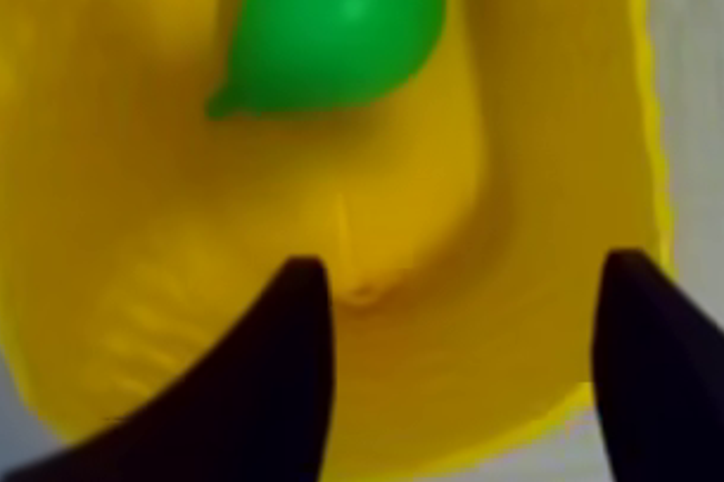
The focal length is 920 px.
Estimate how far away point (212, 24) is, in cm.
34.4
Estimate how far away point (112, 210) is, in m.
0.300
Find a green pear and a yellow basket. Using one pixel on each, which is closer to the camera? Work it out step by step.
Green pear: pixel (328, 13), depth ≈ 28.0 cm
Yellow basket: pixel (10, 255), depth ≈ 24.2 cm
Comparison: 24.2 < 28.0
Closer to the camera: yellow basket
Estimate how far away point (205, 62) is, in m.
0.344
